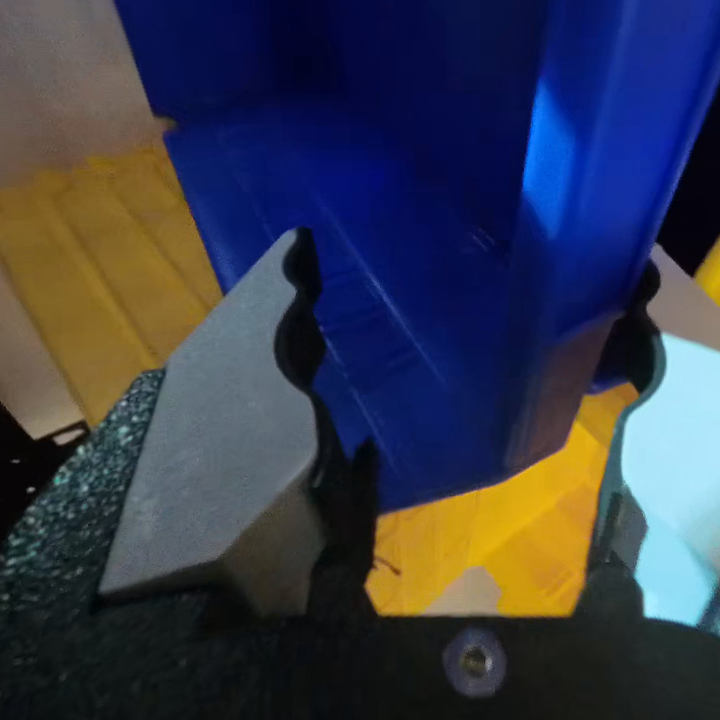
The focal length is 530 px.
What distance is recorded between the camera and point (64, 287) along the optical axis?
0.29 meters

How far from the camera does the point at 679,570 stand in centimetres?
6.2

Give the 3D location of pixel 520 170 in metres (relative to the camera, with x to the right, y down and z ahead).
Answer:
(0.051, -0.060, 0.153)

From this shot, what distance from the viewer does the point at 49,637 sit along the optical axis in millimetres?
67

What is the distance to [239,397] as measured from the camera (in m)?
0.09

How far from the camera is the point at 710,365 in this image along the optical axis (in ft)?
0.26

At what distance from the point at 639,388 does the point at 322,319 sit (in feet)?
0.35

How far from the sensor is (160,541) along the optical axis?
0.07 metres

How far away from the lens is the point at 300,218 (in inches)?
8.32

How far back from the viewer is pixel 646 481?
6.7 cm

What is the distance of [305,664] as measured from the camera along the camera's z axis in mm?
56

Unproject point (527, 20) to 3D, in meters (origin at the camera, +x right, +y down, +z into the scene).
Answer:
(0.045, -0.091, 0.126)

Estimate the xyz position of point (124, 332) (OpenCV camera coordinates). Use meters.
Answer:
(-0.101, -0.016, 0.268)
